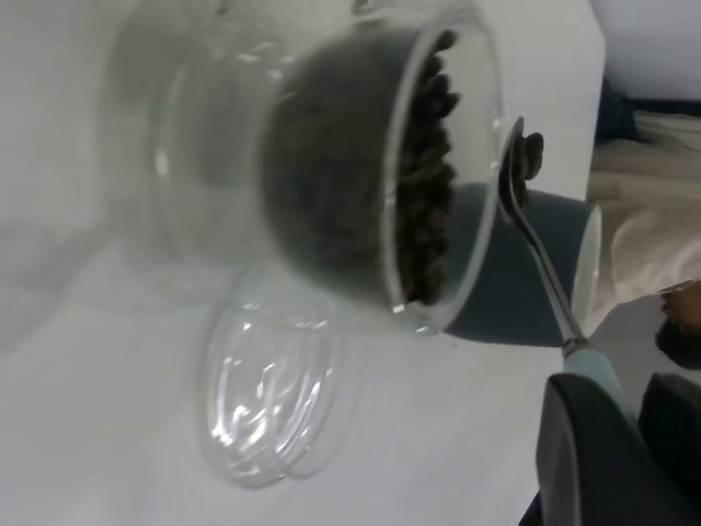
<question>The spot at pixel (111, 448) is how far from the camera?
A. 53 mm B. 130 mm C. 83 mm D. 203 mm</question>
<answer>D</answer>
<question>Looking at this photo, is the spot at pixel (160, 264) farther from the camera than the spot at pixel (283, 381)?
A. Yes B. No</question>
<answer>B</answer>
<question>I want the one farther from the camera, the spot at pixel (303, 22) or the spot at pixel (613, 422).
A. the spot at pixel (613, 422) B. the spot at pixel (303, 22)</question>
<answer>B</answer>
